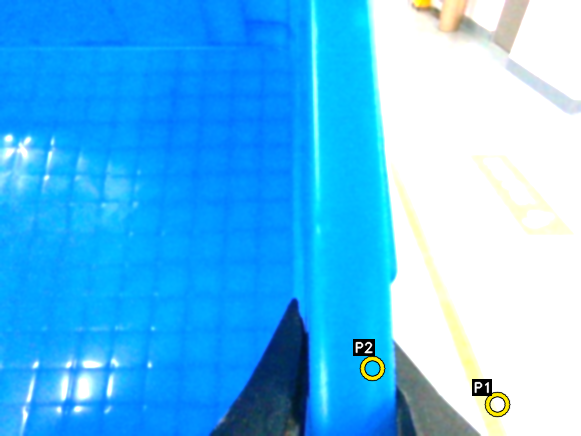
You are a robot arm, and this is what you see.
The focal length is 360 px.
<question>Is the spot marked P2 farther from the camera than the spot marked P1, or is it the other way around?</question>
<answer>the spot marked P1</answer>
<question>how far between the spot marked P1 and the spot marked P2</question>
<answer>about 126.9 cm</answer>
